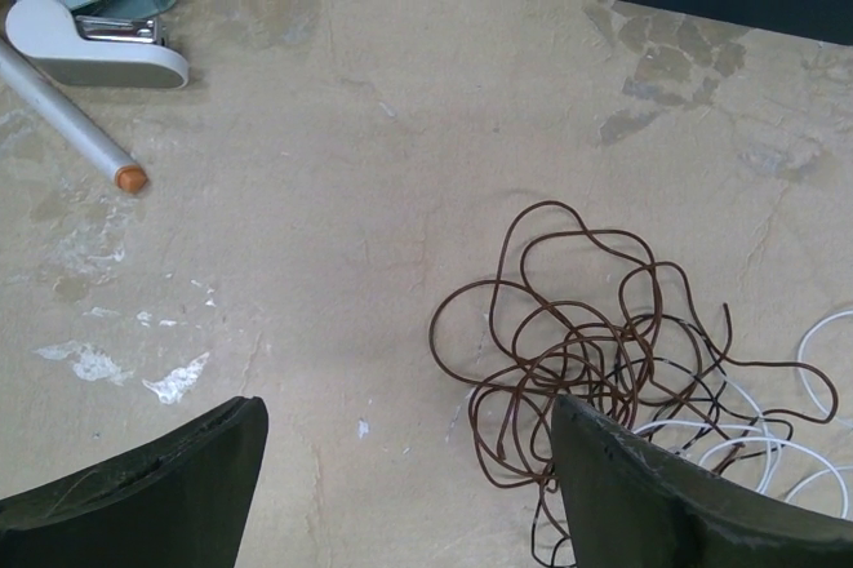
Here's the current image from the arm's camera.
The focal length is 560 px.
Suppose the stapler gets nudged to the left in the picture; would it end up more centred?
no
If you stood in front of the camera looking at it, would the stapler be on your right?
yes
